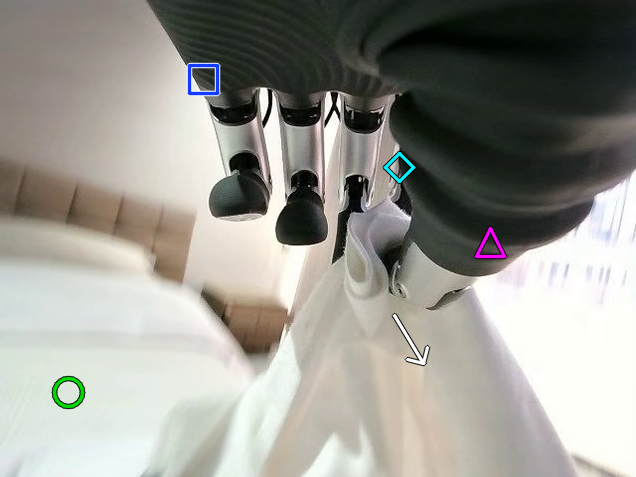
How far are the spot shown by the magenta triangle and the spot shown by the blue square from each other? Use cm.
It's about 8.0 cm.

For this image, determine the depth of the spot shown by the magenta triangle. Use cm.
It's 6.9 cm away.

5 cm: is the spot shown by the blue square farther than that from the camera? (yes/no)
Yes.

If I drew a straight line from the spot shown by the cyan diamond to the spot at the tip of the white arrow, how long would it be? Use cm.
6.4 cm or so.

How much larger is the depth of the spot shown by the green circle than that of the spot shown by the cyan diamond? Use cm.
Around 38.1 cm, I think.

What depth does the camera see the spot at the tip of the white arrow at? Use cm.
Looks like 10.3 cm.

